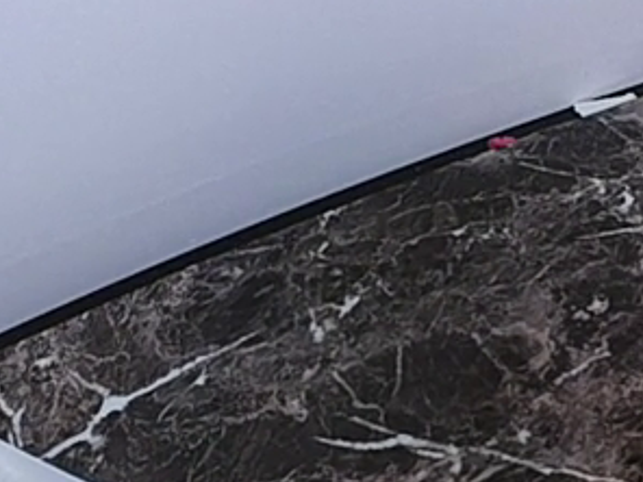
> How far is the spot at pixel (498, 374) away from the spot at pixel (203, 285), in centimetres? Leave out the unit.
20.6
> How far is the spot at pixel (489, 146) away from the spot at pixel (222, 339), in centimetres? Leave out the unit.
27.1
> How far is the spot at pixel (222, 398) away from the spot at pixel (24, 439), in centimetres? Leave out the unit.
13.0
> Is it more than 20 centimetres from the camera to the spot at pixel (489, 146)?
yes
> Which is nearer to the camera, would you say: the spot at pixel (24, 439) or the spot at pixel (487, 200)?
spot at pixel (24, 439)
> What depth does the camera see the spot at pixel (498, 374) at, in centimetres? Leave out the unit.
41.9
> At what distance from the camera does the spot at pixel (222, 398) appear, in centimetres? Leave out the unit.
43.4
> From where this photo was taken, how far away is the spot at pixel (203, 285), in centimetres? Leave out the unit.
50.3
